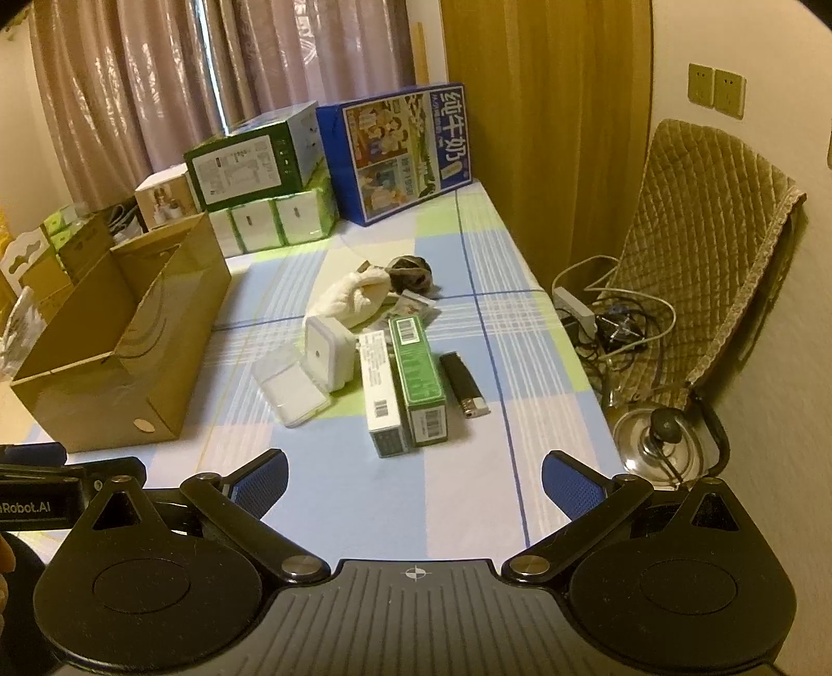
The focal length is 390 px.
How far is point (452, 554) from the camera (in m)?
0.259
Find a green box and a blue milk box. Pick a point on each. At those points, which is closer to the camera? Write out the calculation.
Green box: at (423, 390), depth ≈ 30.3 cm
Blue milk box: at (397, 151), depth ≈ 61.9 cm
Compare the depths: 30.3 < 61.9
Answer: green box
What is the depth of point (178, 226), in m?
0.508
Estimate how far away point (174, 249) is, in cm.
53.2
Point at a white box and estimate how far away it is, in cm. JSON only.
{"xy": [391, 437], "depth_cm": 31.1}
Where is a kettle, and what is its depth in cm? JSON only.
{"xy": [657, 442], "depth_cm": 43.6}
